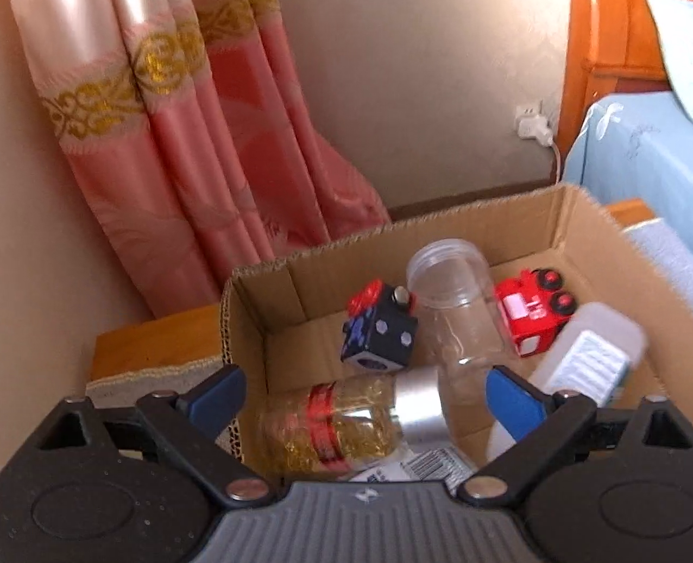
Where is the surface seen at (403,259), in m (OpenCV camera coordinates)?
(0.037, -0.015, 0.264)

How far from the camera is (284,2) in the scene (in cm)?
68.7

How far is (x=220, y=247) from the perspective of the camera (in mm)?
400

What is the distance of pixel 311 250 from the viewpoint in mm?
247

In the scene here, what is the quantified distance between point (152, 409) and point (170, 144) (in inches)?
11.59

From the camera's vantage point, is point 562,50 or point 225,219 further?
point 562,50

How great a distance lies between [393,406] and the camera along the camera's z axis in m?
0.193

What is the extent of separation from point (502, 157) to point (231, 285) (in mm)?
1036

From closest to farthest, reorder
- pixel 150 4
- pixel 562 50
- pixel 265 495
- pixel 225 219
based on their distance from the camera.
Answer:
1. pixel 265 495
2. pixel 150 4
3. pixel 225 219
4. pixel 562 50

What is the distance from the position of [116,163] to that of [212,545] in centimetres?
34.1

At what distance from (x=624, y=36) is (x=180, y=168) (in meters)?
0.949

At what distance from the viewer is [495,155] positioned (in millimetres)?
1054

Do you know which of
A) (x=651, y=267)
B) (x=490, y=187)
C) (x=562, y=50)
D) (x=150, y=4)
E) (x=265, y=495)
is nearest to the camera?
(x=265, y=495)

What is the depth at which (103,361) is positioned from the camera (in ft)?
0.980

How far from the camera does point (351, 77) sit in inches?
32.94

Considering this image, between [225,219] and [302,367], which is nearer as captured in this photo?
[302,367]

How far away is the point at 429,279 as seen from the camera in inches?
9.30

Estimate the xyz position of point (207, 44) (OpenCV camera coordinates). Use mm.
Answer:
(-174, -287, 414)

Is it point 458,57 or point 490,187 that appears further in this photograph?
point 490,187

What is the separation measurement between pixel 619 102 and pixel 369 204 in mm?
634

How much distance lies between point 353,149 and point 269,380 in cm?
81.7

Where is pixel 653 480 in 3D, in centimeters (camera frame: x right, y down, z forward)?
(5.4, 3.6, 5.0)

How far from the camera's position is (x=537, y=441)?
72 millimetres
